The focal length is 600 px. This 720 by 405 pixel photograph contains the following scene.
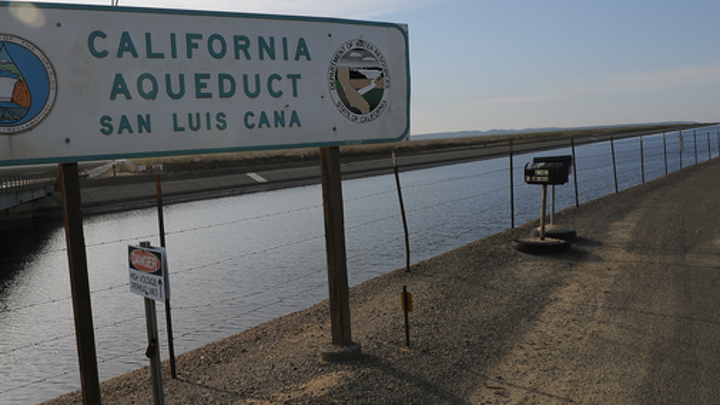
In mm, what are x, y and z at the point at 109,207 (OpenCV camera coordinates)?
(-19156, 403, 43700)

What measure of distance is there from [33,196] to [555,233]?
45.2m

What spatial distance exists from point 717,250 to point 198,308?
37.9 ft

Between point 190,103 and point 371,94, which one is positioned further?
point 371,94

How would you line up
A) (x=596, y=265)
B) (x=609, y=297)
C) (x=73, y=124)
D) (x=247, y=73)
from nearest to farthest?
(x=73, y=124)
(x=247, y=73)
(x=609, y=297)
(x=596, y=265)

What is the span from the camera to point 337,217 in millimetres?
7834

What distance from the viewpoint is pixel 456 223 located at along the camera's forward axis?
24727 mm

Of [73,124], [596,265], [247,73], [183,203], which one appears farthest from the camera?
[183,203]

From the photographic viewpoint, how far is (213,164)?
225ft

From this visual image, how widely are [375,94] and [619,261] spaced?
7.78 m

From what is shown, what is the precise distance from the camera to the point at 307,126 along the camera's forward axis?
742 cm

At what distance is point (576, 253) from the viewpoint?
14034mm

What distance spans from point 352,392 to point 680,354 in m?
4.09

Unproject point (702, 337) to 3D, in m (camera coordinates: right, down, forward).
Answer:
(4.39, 1.73, 8.36)

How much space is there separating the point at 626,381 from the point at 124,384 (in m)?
6.11

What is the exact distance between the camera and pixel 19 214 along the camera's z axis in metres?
40.7

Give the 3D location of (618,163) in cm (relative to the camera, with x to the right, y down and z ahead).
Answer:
(2663, -417, 6545)

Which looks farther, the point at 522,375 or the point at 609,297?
the point at 609,297

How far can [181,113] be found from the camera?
21.1 feet

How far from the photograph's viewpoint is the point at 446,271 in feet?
41.5

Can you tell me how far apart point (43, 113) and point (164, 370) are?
4278 millimetres

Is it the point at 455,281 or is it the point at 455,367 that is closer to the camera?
the point at 455,367

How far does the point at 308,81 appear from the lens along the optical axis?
7.44m
